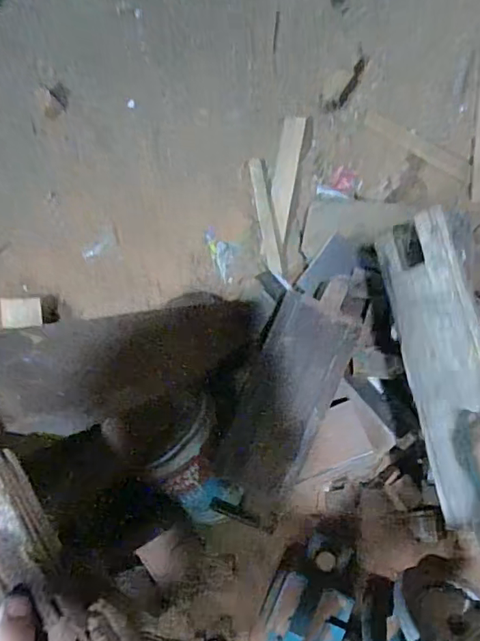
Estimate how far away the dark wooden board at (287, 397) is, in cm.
85.8
